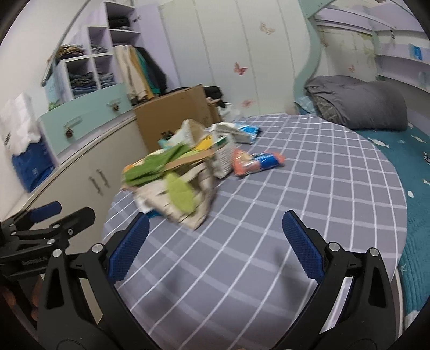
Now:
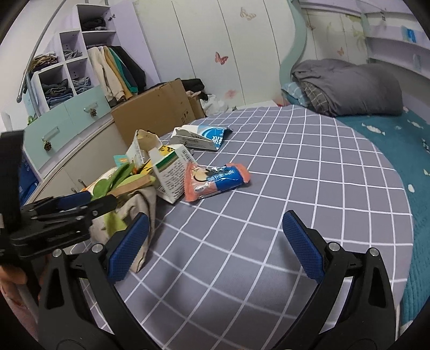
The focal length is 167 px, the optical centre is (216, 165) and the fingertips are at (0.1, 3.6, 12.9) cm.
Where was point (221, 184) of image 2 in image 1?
[265, 162]
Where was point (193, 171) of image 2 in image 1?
[238, 154]
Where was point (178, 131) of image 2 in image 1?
[218, 126]
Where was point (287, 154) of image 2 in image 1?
[308, 148]
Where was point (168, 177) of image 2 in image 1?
[222, 155]
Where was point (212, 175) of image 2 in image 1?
[256, 156]
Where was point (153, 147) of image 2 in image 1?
[199, 136]
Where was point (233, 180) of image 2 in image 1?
[273, 161]
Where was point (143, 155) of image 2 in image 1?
[192, 140]
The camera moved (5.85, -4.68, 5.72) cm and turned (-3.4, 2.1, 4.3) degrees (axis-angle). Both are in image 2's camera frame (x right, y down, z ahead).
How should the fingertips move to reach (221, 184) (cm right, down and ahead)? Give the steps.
Same point in image 1: (265, 162)
Lens distortion: small
Without the rotation = (265, 162) rotated by (3.4, -2.1, -4.3) degrees = (258, 149)
Parallax in x = 258 - 221 = 37 px
Pixels from centre = 258 - 216 = 42 px
Depth = (focal length * move right - pixels from centre * move ahead) / parallax = (167 * 5.85 - 42 * 5.72) / 37 = (976.95 - 240.24) / 37 = 736.71 / 37 = 19.9 cm
Right of the camera = (x - centre x) * depth / focal length = (221 - 216) * 19.9 / 167 = 0.6 cm
Down from the camera = (y - centre y) * depth / focal length = (184 - 165) * 19.9 / 167 = 2.3 cm
Offset = (right, down, depth) - fingertips = (0.6, 2.3, 19.9) - (0.1, 3.6, 12.9) = (0.5, -1.3, 7.0) cm
Is that point where the fingertips would close? no
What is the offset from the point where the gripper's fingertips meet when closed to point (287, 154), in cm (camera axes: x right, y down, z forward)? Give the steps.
Same point in image 1: (308, 148)
Lens distortion: too large to triangulate
Depth ~ 23.1 cm
Right of the camera ~ 10.6 cm
Down from the camera ~ -1.7 cm
Offset = (right, down, depth) - fingertips = (10.6, -1.7, 23.1) - (0.1, 3.6, 12.9) = (10.5, -5.3, 10.2) cm
Is that point where the fingertips would close? no
